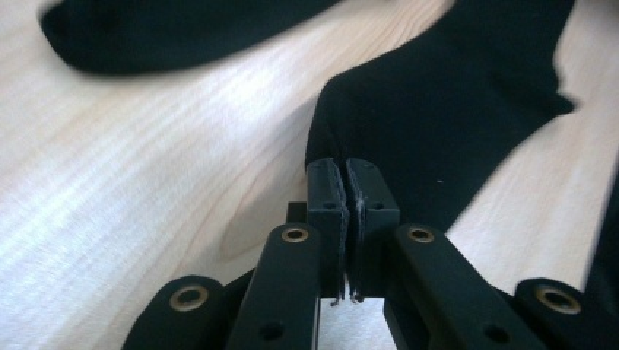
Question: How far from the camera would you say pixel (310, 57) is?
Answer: 15.9 centimeters

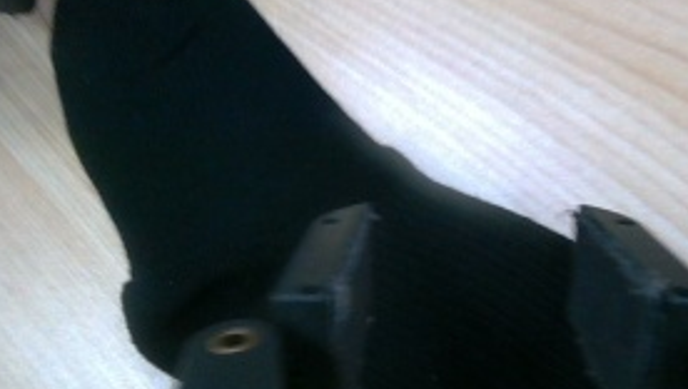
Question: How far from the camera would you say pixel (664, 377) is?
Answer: 6.6 centimeters

